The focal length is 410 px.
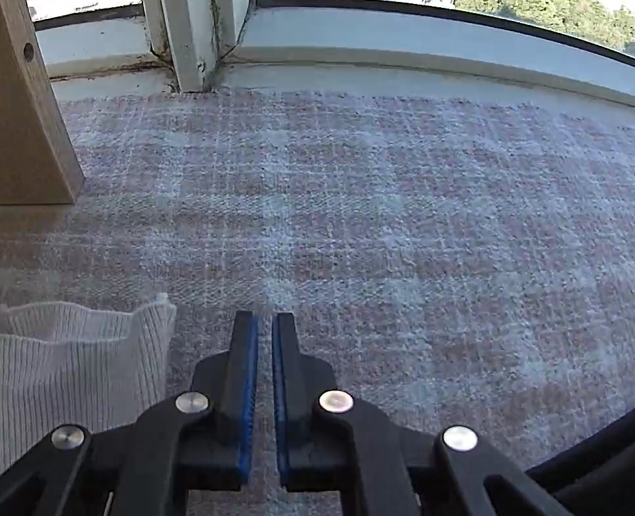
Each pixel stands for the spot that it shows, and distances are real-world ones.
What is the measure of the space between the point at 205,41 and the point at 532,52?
228 mm

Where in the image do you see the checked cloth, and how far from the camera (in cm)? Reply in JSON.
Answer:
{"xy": [394, 207], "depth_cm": 17.4}

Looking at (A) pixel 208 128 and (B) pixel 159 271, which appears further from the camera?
(A) pixel 208 128

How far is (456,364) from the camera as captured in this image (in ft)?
0.471

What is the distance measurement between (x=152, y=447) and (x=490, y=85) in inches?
10.20

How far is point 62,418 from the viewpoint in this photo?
111 mm

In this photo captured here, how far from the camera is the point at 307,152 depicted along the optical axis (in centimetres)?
18.4

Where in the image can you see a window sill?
(459, 43)

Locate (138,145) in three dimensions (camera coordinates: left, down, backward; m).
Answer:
(0.087, -0.055, -0.178)

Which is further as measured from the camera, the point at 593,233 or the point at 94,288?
the point at 593,233

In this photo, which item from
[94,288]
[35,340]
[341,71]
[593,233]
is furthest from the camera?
[341,71]

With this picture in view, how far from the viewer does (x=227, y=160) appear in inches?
7.00

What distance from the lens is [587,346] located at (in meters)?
0.152

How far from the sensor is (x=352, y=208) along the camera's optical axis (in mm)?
172

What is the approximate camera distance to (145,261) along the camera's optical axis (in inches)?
5.97

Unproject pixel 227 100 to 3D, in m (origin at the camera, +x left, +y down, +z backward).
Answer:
(0.046, -0.083, -0.196)

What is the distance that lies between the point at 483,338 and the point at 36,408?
169 millimetres

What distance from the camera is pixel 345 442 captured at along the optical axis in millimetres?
73

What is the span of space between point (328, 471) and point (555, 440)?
4.74 inches
